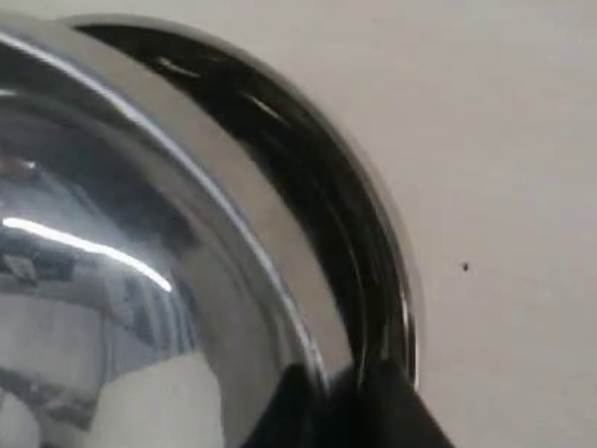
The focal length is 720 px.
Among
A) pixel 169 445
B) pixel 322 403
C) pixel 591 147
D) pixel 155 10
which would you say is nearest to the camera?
pixel 322 403

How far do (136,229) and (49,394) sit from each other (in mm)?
45

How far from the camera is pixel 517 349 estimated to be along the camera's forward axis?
0.20 metres

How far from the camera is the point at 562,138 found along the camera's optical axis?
190mm

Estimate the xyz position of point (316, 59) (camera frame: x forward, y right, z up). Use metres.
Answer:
(0.211, 0.005, 0.048)

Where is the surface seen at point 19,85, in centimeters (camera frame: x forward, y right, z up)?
(15.7, -5.8, 2.9)

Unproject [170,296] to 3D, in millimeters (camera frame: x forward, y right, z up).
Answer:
(156, -27, -15)

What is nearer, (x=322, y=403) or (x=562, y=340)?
(x=322, y=403)

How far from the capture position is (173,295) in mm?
156

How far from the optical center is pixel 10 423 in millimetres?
173

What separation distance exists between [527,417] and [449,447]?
118mm

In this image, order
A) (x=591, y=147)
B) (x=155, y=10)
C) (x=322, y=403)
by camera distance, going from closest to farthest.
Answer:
(x=322, y=403), (x=591, y=147), (x=155, y=10)

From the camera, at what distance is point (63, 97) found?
152mm

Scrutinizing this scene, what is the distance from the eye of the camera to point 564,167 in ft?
0.62

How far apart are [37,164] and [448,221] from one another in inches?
4.20

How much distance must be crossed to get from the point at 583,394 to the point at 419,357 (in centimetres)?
4.5

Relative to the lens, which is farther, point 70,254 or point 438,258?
point 438,258

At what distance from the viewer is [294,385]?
4.17 inches

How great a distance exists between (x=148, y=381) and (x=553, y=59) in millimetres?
132

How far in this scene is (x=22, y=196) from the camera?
167 mm

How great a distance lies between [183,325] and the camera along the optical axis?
0.511ft

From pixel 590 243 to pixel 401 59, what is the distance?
0.239 ft
